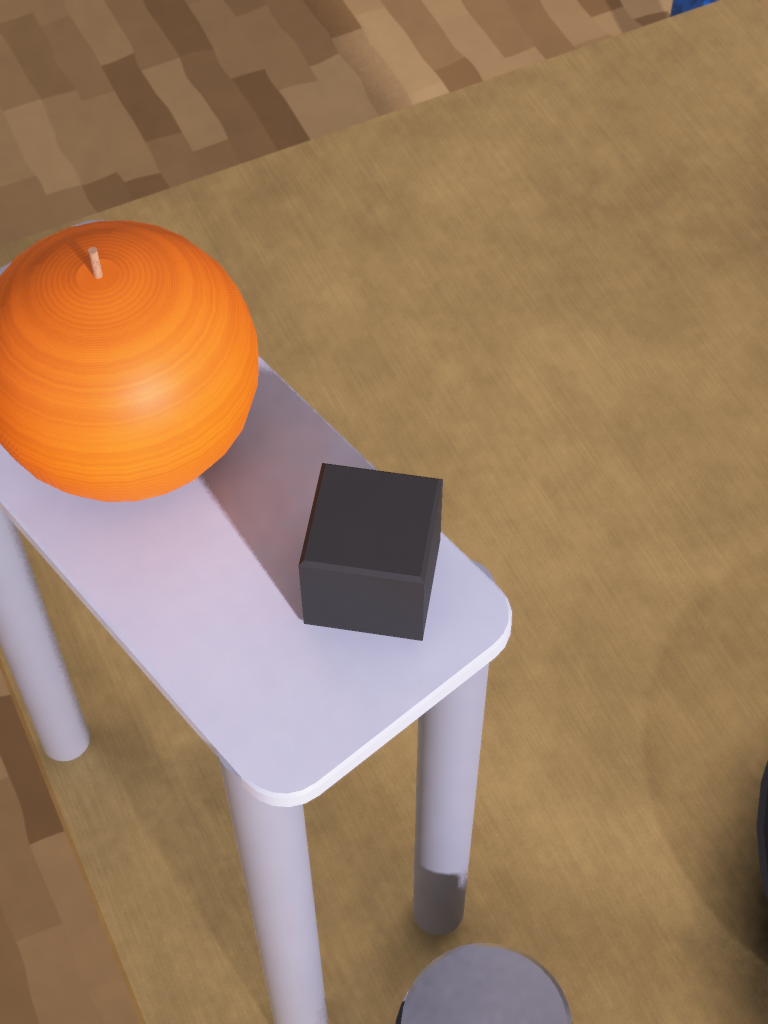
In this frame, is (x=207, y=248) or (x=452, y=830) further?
(x=207, y=248)

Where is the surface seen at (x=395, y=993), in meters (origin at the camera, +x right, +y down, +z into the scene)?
(0.005, 0.204, 0.707)

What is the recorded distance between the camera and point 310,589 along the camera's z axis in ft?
1.539

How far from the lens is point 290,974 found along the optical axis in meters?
0.607

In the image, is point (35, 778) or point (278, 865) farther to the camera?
point (35, 778)

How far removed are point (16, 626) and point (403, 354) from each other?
311mm

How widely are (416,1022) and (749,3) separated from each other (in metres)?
0.709

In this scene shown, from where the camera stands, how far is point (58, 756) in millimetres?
762

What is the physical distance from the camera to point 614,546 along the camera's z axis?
82.8 centimetres

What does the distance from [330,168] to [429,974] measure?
0.519m

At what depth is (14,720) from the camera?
1.650 meters

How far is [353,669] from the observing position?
0.480 m

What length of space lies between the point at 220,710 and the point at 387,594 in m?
0.059

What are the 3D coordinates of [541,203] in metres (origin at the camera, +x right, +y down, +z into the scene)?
(0.090, -0.177, 0.955)

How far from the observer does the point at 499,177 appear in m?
0.967

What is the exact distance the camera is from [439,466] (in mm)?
855

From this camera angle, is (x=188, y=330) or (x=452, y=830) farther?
(x=452, y=830)
